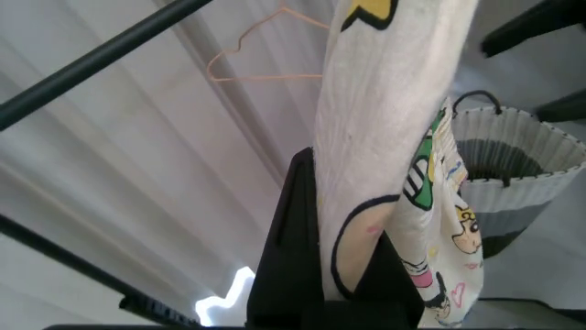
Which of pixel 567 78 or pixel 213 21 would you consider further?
pixel 567 78

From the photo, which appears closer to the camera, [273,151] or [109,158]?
[109,158]

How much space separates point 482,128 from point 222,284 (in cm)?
119.0

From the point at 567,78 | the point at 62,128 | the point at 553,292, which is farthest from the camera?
the point at 567,78

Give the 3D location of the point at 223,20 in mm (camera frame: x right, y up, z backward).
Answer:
(-175, 409, -837)

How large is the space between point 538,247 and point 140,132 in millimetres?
1375

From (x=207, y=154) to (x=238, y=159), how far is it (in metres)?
0.117

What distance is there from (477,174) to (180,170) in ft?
3.554

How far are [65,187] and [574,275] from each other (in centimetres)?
157.5

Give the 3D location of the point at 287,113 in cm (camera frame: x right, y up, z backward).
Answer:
(0.2, 19.3, -108.5)

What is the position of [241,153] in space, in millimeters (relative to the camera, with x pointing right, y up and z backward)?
(-159, 45, -1056)

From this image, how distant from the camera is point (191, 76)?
857mm

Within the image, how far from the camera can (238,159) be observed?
106.4 centimetres

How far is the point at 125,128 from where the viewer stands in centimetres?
82.9

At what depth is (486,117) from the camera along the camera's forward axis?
963 millimetres

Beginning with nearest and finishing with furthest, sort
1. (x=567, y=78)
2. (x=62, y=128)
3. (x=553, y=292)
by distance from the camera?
(x=62, y=128), (x=553, y=292), (x=567, y=78)

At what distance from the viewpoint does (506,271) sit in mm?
1022

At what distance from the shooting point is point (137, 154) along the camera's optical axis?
34.54 inches

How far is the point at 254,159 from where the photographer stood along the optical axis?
1.097 metres

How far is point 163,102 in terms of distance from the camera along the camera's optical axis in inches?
33.32

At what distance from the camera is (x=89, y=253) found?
3.072 ft

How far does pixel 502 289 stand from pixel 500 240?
0.222 meters

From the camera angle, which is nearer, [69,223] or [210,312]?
[69,223]
